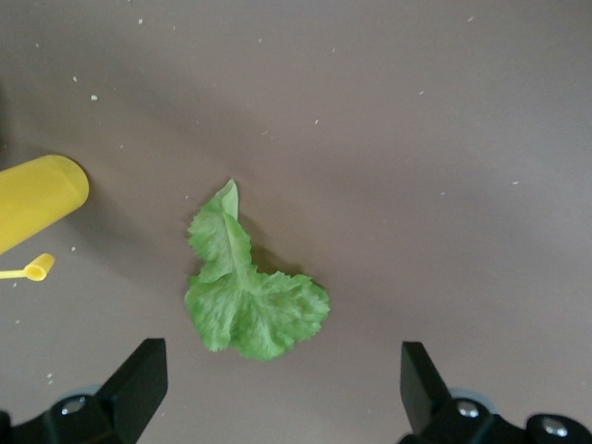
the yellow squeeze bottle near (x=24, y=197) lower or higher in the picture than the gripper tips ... higher
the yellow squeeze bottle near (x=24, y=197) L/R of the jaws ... left
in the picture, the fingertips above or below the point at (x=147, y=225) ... below
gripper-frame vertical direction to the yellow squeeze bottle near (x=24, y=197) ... up
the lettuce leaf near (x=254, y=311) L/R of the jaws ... left
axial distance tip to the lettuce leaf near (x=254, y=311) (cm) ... 18.6
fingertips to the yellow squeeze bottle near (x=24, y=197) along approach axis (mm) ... 110
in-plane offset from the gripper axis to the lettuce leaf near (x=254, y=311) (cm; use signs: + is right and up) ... [-4.0, -5.7]
